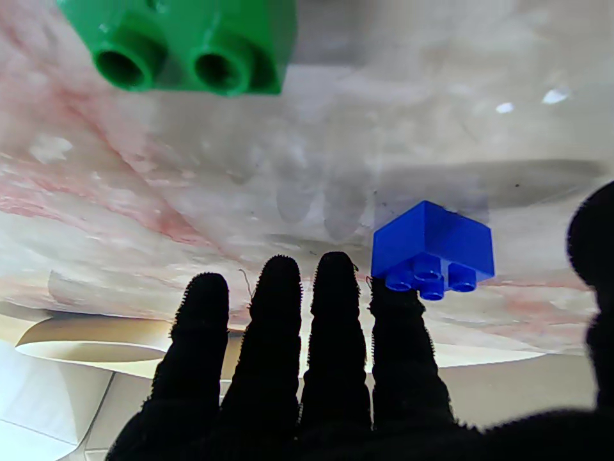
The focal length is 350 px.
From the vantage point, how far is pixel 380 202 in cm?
12.5

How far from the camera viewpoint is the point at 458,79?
7.6cm

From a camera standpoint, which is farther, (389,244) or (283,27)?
(389,244)

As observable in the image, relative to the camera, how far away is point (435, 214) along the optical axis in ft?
0.388

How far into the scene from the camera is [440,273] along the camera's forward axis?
0.365 feet

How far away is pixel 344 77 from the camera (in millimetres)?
81

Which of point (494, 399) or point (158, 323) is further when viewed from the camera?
point (158, 323)

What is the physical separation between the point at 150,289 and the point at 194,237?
0.138 metres

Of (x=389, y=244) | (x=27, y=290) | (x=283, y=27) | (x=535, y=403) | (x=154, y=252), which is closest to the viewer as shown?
(x=283, y=27)

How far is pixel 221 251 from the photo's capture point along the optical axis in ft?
0.631

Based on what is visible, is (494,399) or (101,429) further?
(101,429)

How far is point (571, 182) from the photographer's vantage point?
0.099m

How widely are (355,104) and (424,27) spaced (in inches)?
0.96

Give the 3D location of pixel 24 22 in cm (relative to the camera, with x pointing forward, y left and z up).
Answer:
(8.2, 6.3, 4.7)

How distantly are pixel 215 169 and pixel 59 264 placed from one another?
205mm

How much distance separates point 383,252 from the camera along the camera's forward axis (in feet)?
0.418

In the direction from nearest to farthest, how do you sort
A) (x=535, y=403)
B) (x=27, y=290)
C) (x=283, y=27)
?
1. (x=283, y=27)
2. (x=535, y=403)
3. (x=27, y=290)

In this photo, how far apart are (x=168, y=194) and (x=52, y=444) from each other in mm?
382

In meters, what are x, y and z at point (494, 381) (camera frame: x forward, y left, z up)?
(0.296, -0.166, -0.133)

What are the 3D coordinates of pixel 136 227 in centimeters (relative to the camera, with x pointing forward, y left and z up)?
(18.1, 8.4, 0.1)

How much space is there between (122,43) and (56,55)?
50 mm

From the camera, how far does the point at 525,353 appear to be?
0.980ft

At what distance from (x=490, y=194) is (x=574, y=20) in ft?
0.194
